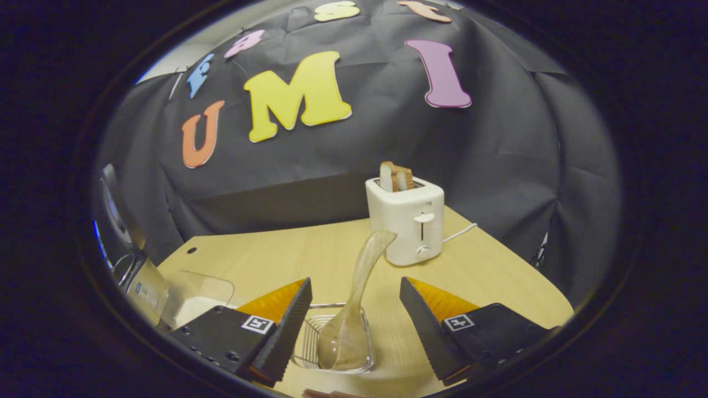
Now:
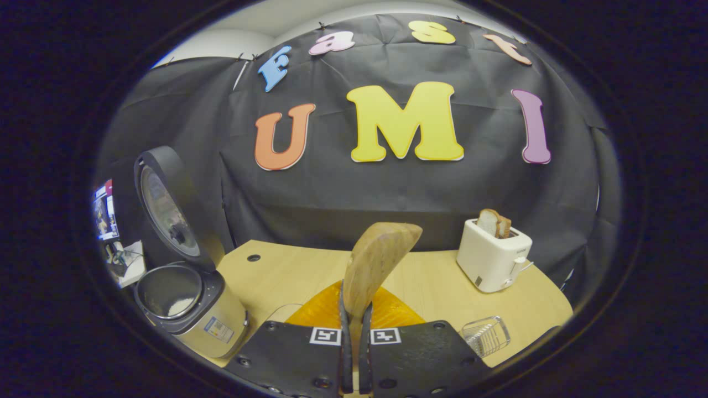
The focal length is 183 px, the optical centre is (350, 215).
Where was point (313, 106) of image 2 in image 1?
[222, 102]
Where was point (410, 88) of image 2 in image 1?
[296, 64]
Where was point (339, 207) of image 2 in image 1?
[247, 189]
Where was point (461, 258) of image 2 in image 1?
[372, 225]
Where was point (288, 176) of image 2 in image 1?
[207, 169]
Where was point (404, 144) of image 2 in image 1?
[291, 115]
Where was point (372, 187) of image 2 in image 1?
[269, 163]
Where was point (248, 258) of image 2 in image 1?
[187, 252]
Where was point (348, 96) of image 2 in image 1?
[245, 86]
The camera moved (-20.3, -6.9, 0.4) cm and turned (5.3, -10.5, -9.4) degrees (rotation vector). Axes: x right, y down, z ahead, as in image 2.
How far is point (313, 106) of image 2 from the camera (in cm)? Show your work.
In image 1: (222, 102)
Lens distortion: too large to triangulate
Depth by eye ≈ 59.2 cm
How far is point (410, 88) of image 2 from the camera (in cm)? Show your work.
In image 1: (296, 64)
Lens distortion: too large to triangulate
Depth by eye ≈ 44.3 cm
